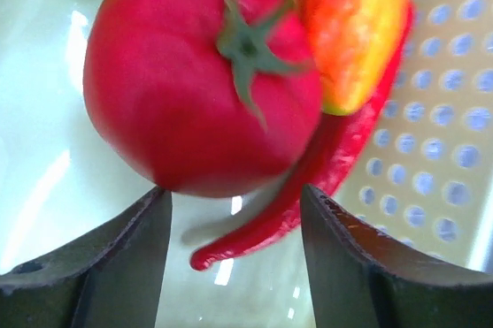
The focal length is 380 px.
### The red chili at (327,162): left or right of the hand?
right

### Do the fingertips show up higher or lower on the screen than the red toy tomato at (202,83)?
lower

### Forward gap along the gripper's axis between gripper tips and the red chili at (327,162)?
2.8 centimetres

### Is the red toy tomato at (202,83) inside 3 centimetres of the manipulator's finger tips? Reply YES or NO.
NO

